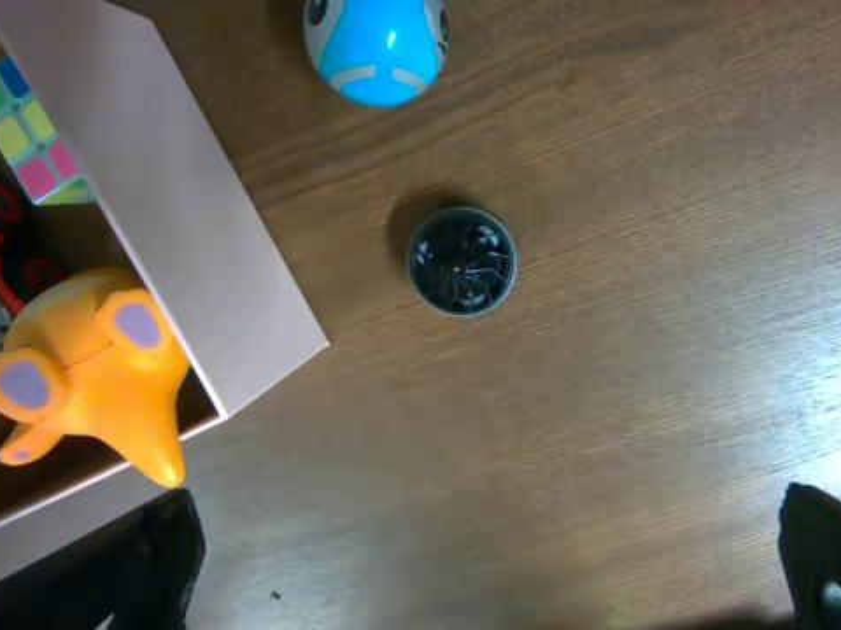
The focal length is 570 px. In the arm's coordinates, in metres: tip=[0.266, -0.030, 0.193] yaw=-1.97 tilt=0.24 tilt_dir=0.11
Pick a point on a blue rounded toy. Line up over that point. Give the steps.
Blue rounded toy: at (377, 41)
Spot straight below the gripper: (525, 296)
Error right in the image ≈ -0.057 m
Error up in the image ≈ 0.110 m
Image right, in the arm's axes = (cos(yaw), sin(yaw)) = (cos(-1.97), sin(-1.97)) = (-0.389, -0.921)
Image up, in the arm's axes = (-sin(yaw), cos(yaw)) = (0.921, -0.389)
Move = error right × image right + error up × image up = -0.057 × (-0.389, -0.921) + 0.110 × (0.921, -0.389) = (0.123, 0.010) m
New position = tip + move = (0.266, -0.030) + (0.123, 0.010) = (0.389, -0.020) m
Length of the move = √(0.123² + 0.010²) = 0.123 m
Lined up before the move (within 0.02 m)? 0.123 ≥ 0.02, so no
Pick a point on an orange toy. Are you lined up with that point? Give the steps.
Orange toy: at (84, 375)
Spot straight below the gripper: (525, 296)
Error right in the image ≈ -0.166 m
Error up in the image ≈ -0.017 m
Image right, in the arm's axes = (cos(yaw), sin(yaw)) = (cos(-1.97), sin(-1.97)) = (-0.389, -0.921)
Image up, in the arm's axes = (-sin(yaw), cos(yaw)) = (0.921, -0.389)
Move = error right × image right + error up × image up = -0.166 × (-0.389, -0.921) + (-0.017) × (0.921, -0.389) = (0.049, 0.159) m
New position = tip + move = (0.266, -0.030) + (0.049, 0.159) = (0.315, 0.129) m
Length of the move = √(0.049² + 0.159²) = 0.166 m
Lined up (within 0.02 m)? 0.166 ≥ 0.02, so no
